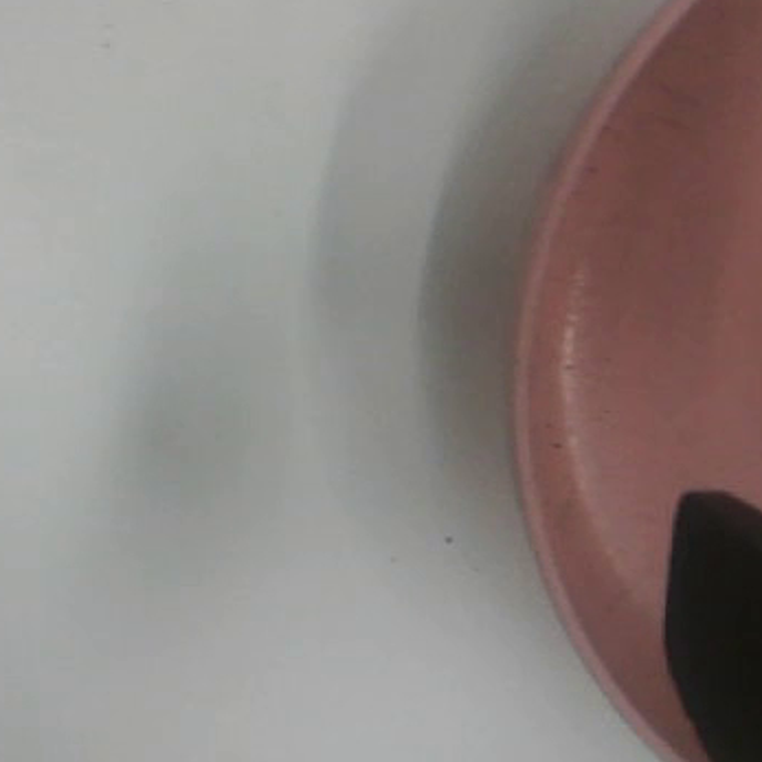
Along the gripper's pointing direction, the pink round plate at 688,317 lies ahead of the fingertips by 11 cm.
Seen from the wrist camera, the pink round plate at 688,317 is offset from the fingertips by 9 cm right.
